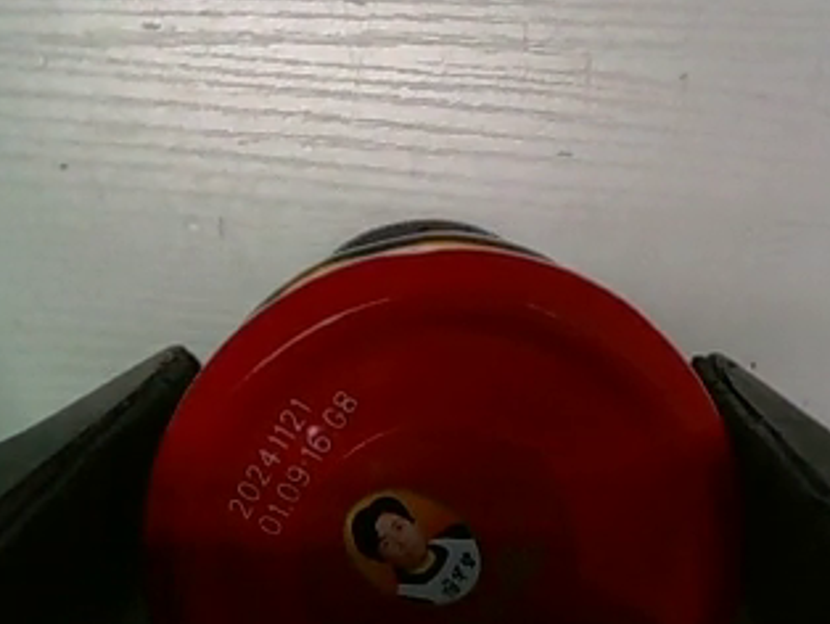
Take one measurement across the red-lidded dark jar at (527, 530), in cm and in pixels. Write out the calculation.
True size ≈ 6.3 cm
Edges: (146, 530), (736, 530)
Size in pixels = 736 − 146 = 590 px
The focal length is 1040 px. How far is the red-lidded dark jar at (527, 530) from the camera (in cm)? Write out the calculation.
Distance from the camera = focal length × true size ÷ size in pixels = 1040 × 6.3 ÷ 590 = 11.1 cm
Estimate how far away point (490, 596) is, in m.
0.109
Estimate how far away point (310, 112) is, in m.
0.241
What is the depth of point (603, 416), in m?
0.111
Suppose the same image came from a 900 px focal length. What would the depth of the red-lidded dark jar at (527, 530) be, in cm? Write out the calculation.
Distance from the camera = focal length × true size ÷ size in pixels = 900 × 6.3 ÷ 590 = 9.6 cm
